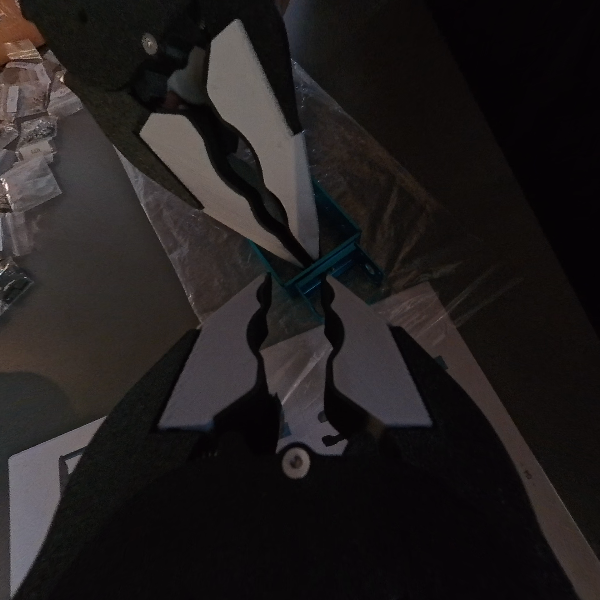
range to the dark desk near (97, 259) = 195 mm
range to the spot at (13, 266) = 202 mm
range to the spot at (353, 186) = 181 mm
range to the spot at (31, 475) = 156 mm
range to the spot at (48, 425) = 164 mm
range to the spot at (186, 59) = 108 mm
